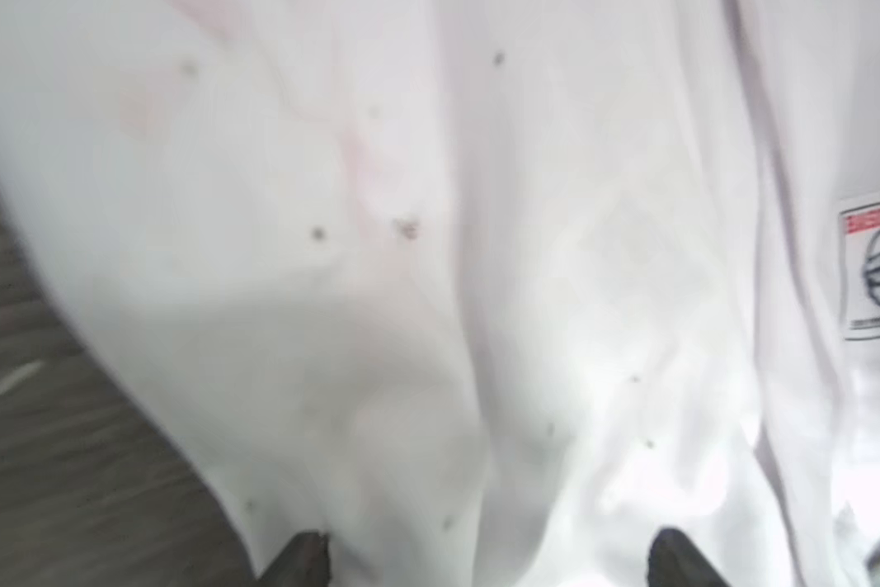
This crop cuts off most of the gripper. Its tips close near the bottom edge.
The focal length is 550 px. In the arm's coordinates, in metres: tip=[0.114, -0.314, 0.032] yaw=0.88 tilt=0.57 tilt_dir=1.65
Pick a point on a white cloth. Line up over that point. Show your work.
White cloth: pixel (438, 87)
Spot straight below the gripper: (439, 528)
Gap right in the image ≈ 0.000 m
Gap up in the image ≈ 0.078 m
Image right, in the arm's axes = (cos(yaw), sin(yaw)) = (cos(0.88), sin(0.88)) = (0.637, 0.771)
Image up, in the arm's axes = (-sin(yaw), cos(yaw)) = (-0.771, 0.637)
Move = gap right * image right + gap up * image up = 0.000 * (0.637, 0.771) + 0.078 * (-0.771, 0.637) = (-0.060, 0.050) m
Target = tip + move = (0.114, -0.314) + (-0.060, 0.050) = (0.054, -0.264) m
Distance to move = sqrt((-0.060)^2 + 0.050^2) = 0.078 m
Already lined up (within 0.02 m)? 0.078 >= 0.02, so no
